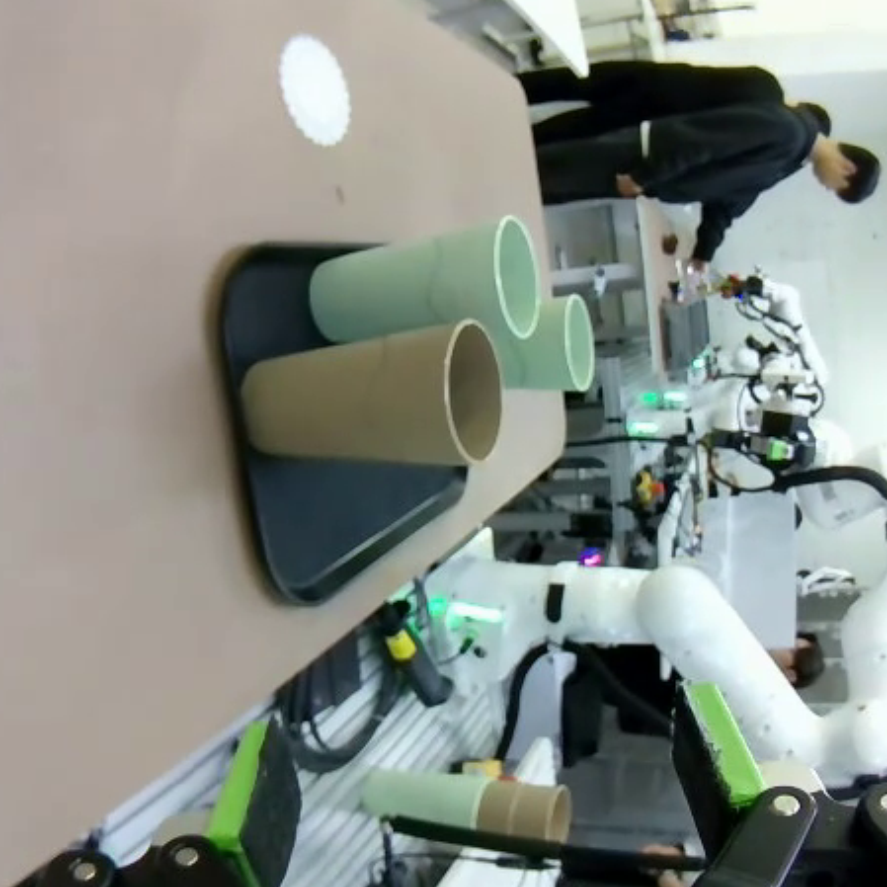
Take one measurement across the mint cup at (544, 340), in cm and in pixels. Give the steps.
Physical size ≈ 7.5 cm
Opposite edges: (544, 303), (544, 388)
Size in the image = 388 - 303 = 85 px
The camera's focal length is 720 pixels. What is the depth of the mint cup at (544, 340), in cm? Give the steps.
Depth = focal length · physical size / size in the image = 720 · 7.5 / 85 = 63.5 cm
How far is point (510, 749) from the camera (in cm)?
119.3
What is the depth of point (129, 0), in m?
0.362
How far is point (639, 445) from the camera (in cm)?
234.3
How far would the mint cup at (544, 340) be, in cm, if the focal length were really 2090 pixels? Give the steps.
Depth = focal length · physical size / size in the image = 2090 · 7.5 / 85 = 184.4 cm
